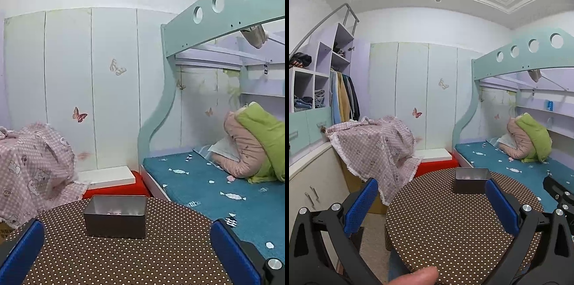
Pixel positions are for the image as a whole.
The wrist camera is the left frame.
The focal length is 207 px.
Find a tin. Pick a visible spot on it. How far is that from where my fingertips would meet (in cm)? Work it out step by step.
Where the fingertips would meet: pixel (128, 219), depth ≈ 12.9 cm
Tin: pixel (115, 222), depth ≈ 45.2 cm
Ahead = object depth − fingertip depth = 45.2 − 12.9 = 32.3 cm
Right of the fingertips ≈ -2.5 cm
Down from the fingertips ≈ 9.6 cm
Total distance = √(ahead² + right² + down²) = √(32.3² + (-2.5)² + 9.6²) = 33.8 cm
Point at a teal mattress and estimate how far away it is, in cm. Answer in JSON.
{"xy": [261, 205], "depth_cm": 98.9}
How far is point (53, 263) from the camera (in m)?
0.384
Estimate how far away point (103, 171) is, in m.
1.753
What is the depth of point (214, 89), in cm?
180.4
